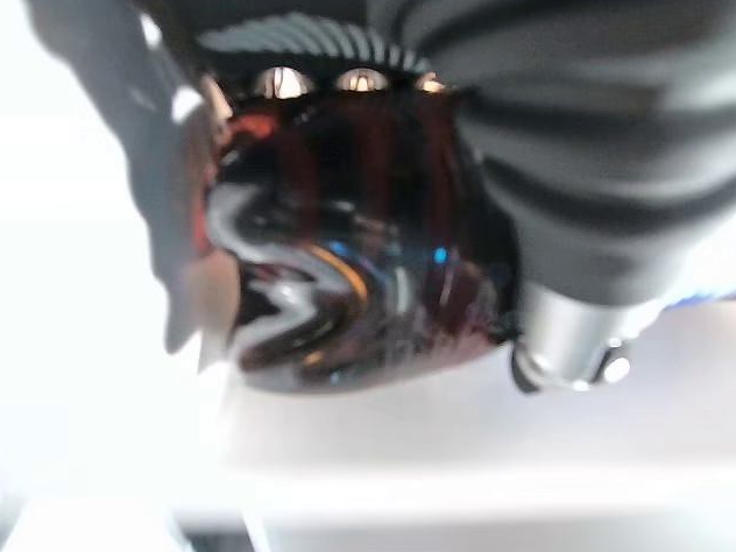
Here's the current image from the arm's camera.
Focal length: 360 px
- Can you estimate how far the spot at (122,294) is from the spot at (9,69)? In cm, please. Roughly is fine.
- 5 centimetres
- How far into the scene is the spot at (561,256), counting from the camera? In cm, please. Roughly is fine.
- 7 centimetres
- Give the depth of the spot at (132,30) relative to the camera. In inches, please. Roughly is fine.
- 3 inches
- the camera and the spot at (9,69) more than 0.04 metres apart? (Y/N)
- Y
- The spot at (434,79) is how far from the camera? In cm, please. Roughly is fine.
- 9 centimetres
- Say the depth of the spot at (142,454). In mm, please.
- 126 millimetres
